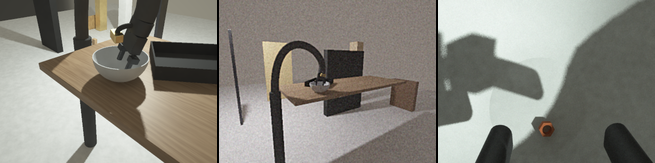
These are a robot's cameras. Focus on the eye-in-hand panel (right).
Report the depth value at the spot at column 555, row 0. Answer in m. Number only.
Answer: 0.110
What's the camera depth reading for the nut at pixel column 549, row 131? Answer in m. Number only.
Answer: 0.131
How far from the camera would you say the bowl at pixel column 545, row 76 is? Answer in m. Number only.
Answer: 0.132
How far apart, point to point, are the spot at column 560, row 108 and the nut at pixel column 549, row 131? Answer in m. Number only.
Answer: 0.018
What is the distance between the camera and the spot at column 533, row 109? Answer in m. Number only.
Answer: 0.131
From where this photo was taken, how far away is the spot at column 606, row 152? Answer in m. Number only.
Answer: 0.134
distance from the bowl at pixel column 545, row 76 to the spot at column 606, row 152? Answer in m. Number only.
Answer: 0.071
